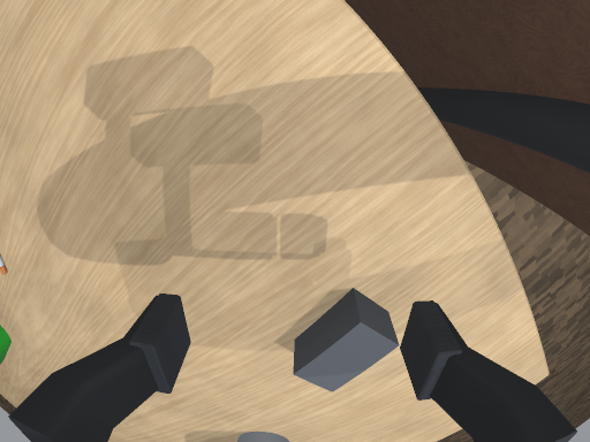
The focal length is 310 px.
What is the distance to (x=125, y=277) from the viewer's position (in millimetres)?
195

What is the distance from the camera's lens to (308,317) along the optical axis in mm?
202

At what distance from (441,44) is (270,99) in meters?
0.43

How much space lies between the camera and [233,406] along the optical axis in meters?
0.26

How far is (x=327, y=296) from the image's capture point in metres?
0.20

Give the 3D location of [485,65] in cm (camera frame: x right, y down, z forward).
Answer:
(27.2, -22.3, 33.9)

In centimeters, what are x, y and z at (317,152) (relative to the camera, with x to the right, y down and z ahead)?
(1.2, -3.6, 15.7)

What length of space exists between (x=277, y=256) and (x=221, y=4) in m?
0.15

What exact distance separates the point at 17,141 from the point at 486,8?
0.47m

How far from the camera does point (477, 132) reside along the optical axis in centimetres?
54.6

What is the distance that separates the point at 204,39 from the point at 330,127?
0.264 feet

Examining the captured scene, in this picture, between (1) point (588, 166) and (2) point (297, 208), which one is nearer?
(2) point (297, 208)

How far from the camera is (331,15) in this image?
0.418 feet

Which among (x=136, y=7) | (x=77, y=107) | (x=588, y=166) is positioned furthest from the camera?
(x=588, y=166)

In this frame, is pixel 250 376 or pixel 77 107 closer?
pixel 77 107

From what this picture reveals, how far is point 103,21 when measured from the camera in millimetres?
125

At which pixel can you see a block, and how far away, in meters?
[343, 342], 0.168 meters

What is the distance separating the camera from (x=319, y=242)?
17.8cm
